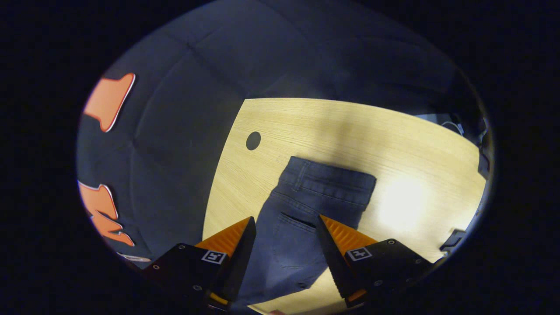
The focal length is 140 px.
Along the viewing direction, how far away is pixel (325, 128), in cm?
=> 27.2 centimeters.
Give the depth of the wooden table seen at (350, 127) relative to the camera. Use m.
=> 0.245 meters.
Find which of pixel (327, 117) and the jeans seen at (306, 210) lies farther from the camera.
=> Pixel (327, 117).
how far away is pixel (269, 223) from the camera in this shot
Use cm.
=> 26.7 centimeters.
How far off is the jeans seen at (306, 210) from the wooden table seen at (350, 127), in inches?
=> 7.9 inches.
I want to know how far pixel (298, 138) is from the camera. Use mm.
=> 302 millimeters.
